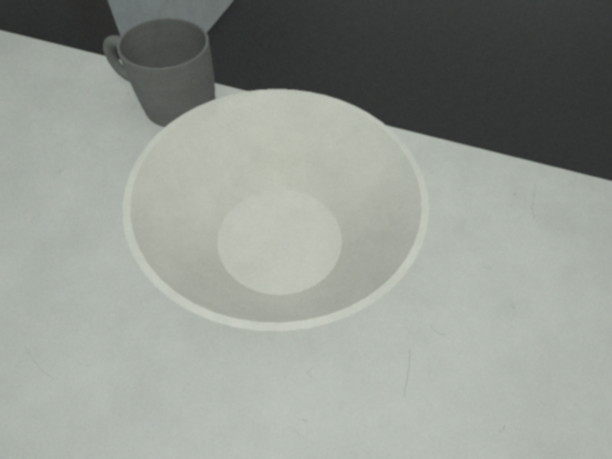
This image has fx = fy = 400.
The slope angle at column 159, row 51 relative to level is 88 deg.
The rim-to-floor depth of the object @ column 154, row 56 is 60 millimetres.
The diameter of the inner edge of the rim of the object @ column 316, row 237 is 192 millimetres.
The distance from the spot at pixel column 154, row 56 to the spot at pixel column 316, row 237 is 252 millimetres.
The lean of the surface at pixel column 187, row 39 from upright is 1 deg.
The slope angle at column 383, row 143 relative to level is 56 deg.
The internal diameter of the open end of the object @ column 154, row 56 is 75 millimetres.
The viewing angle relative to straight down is 34 deg.
